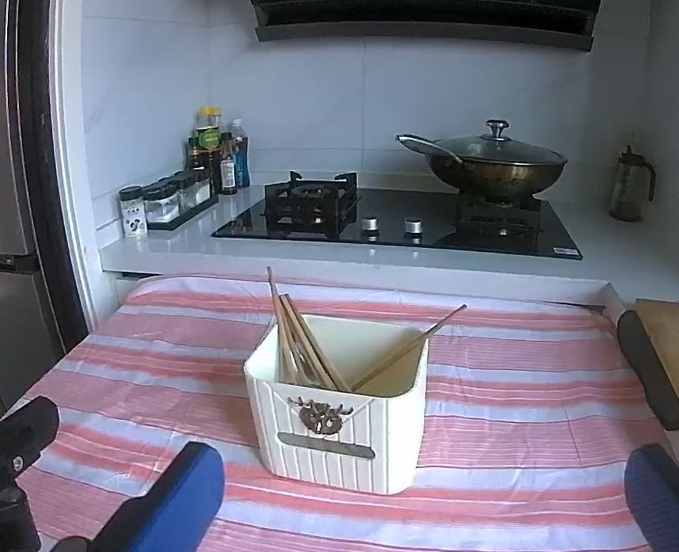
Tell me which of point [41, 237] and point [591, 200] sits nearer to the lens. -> Point [41, 237].
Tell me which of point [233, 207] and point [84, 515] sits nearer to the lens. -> Point [84, 515].
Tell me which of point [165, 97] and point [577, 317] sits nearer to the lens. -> Point [577, 317].
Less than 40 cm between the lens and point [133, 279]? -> Nope.
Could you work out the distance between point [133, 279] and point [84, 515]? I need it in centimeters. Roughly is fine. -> 67 cm.
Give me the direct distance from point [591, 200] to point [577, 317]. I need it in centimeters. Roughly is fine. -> 66 cm.
